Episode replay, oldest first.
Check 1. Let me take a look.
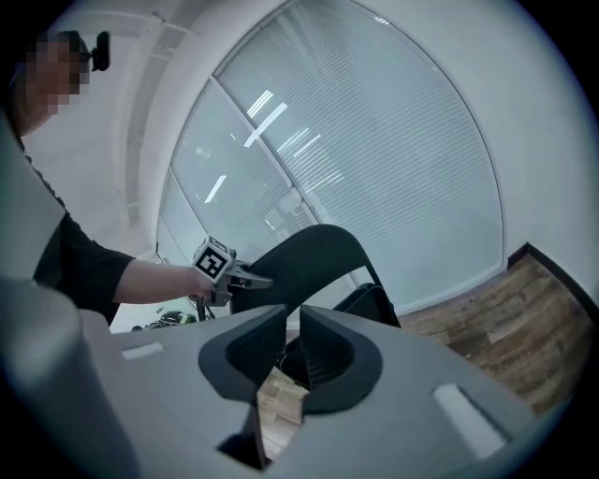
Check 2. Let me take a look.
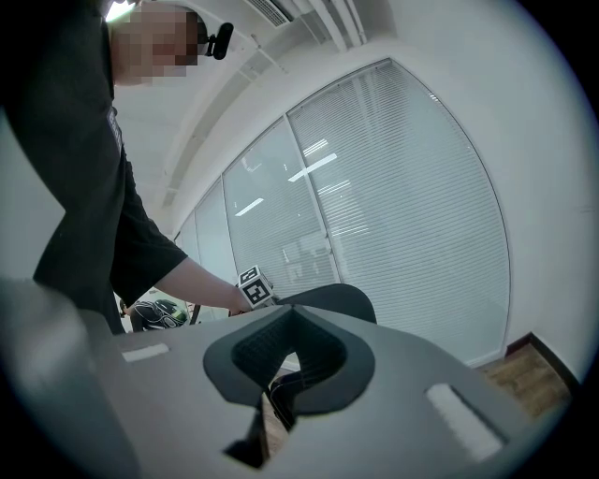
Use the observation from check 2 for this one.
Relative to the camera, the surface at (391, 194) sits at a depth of 0.729 metres.
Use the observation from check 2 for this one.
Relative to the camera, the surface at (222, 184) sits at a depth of 1.784 metres.
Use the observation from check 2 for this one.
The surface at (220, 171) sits 1.812 metres from the camera.
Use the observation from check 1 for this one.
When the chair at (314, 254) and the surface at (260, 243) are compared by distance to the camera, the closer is the chair at (314, 254).
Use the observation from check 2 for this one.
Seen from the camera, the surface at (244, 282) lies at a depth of 0.343 metres.
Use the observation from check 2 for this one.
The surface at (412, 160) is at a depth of 0.643 metres.
